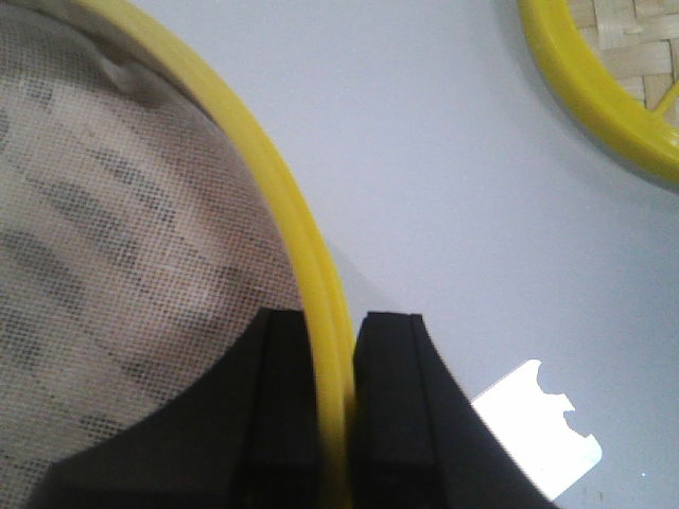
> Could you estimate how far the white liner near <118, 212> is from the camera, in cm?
16.0 cm.
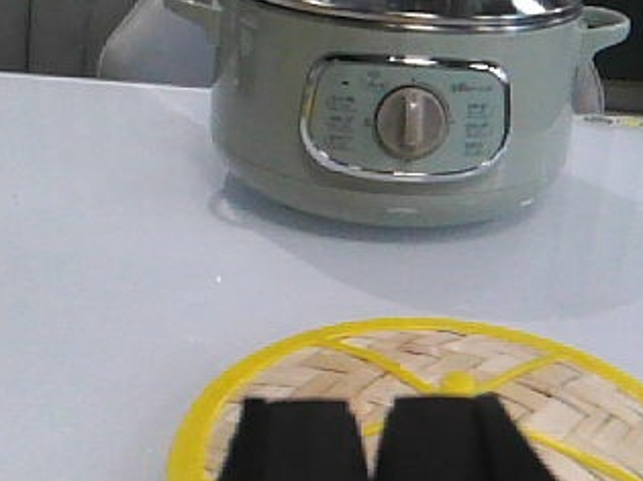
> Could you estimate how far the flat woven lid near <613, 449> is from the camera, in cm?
38.6 cm.
